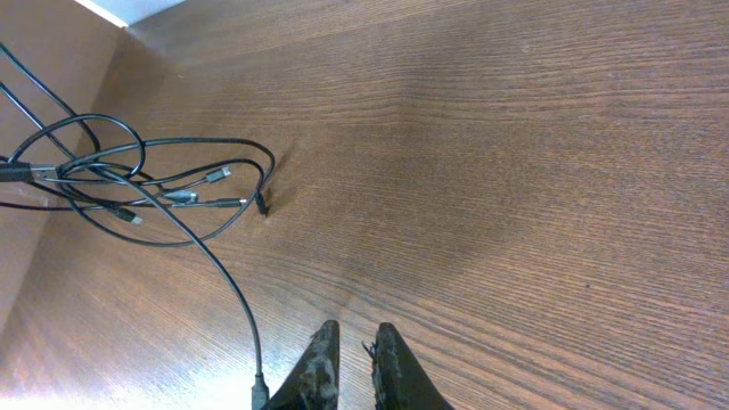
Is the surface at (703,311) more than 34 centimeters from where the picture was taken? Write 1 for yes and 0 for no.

0

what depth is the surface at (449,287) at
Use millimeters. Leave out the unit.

241

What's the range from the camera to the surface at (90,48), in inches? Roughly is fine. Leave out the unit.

31

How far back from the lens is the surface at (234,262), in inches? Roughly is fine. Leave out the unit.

15

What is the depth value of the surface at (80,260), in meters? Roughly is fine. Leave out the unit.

0.61

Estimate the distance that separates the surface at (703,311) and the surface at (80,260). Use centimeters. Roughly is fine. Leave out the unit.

76

